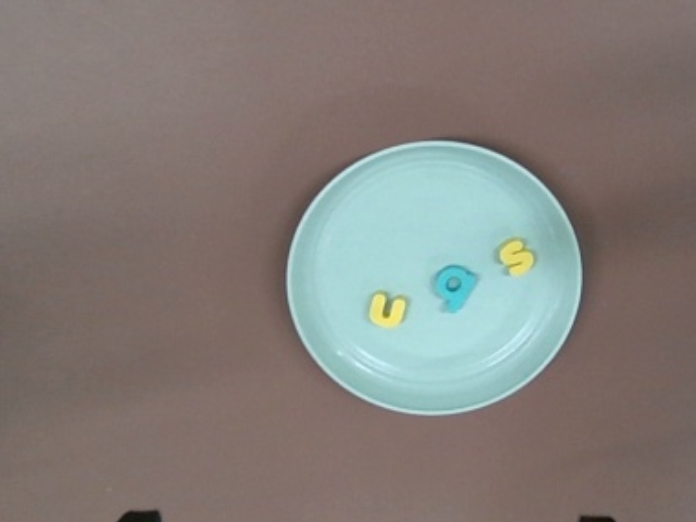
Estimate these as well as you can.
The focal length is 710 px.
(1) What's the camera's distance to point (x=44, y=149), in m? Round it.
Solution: 0.49 m
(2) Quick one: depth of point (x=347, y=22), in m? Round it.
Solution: 0.44 m
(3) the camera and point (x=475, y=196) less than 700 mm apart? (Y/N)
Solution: Y
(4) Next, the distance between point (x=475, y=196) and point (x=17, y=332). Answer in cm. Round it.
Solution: 34 cm
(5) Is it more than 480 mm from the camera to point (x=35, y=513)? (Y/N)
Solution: Y
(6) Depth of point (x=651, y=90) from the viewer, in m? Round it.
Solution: 0.44 m
